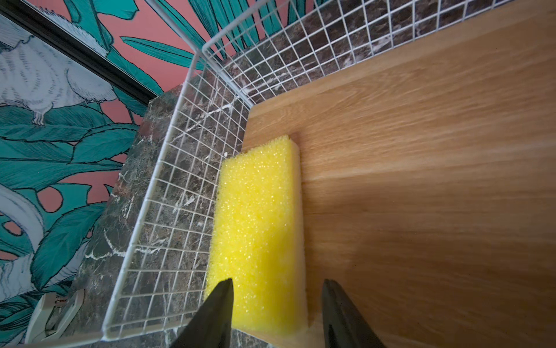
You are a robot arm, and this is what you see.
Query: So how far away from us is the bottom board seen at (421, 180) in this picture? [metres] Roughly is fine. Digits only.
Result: 0.10
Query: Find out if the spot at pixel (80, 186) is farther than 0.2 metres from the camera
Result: Yes
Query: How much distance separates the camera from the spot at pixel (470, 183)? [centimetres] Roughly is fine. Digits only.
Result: 9
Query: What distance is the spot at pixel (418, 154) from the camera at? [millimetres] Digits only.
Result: 110
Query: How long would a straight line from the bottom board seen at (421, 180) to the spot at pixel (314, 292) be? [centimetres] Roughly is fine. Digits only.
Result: 8
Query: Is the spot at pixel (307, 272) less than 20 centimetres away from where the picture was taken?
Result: Yes
